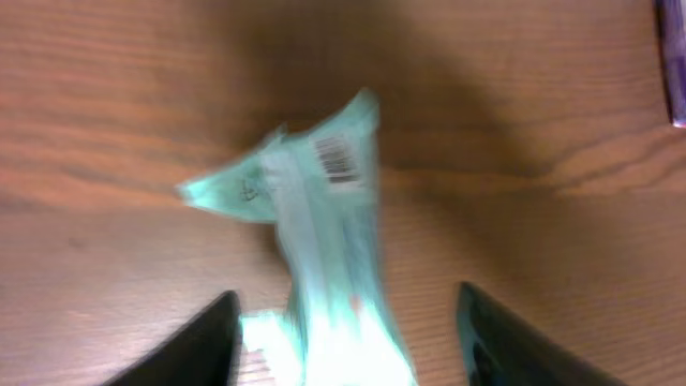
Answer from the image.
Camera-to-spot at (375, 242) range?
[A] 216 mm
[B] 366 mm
[A]
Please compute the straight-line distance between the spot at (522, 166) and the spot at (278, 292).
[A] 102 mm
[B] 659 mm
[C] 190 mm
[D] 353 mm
[C]
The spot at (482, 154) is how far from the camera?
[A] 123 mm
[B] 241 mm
[B]
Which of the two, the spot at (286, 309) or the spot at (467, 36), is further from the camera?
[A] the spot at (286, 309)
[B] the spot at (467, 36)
[B]
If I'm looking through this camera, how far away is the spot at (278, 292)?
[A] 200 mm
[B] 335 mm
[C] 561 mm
[A]
